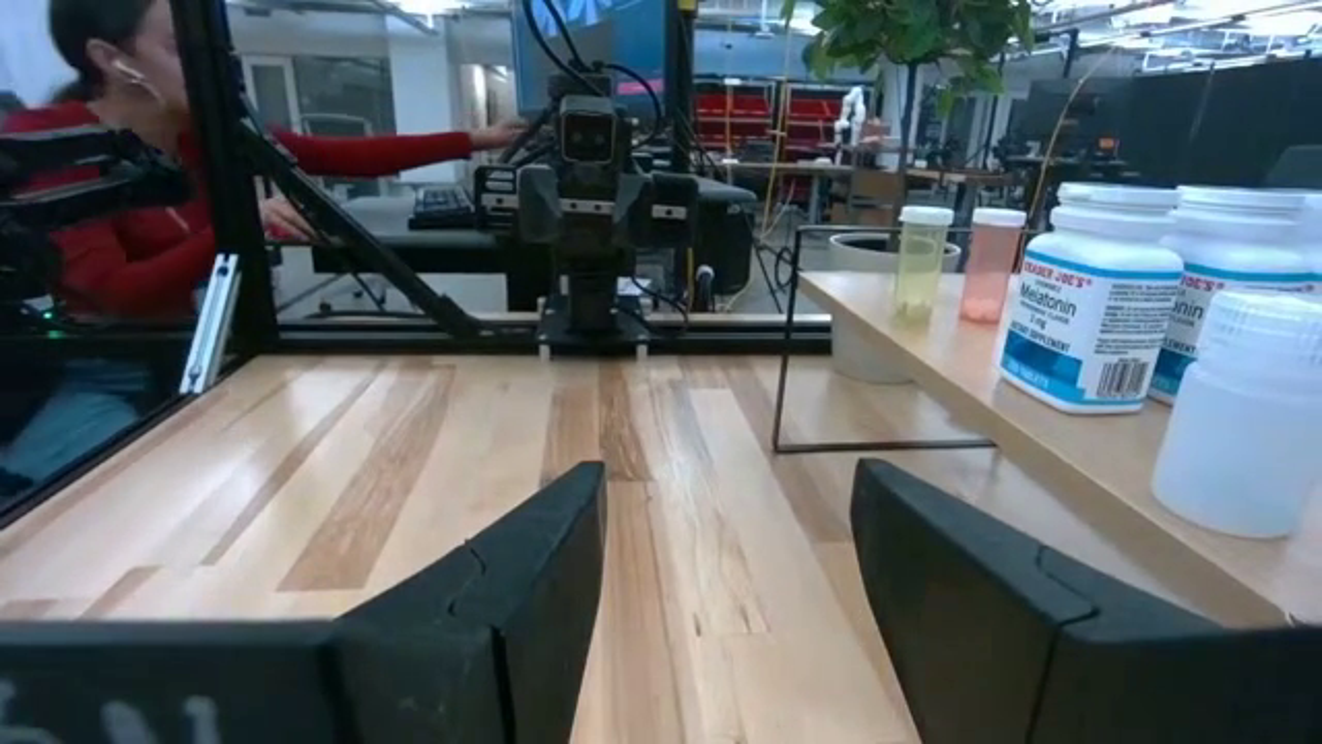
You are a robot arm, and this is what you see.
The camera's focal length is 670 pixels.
[INFO] the white bottle at (1099, 280) max extent (metres): 0.082
[INFO] distance from camera to the white bottle at (1099, 280) (metres): 0.233
[INFO] the pale translucent medicine bottle at (924, 220) observed depth (metres): 0.355
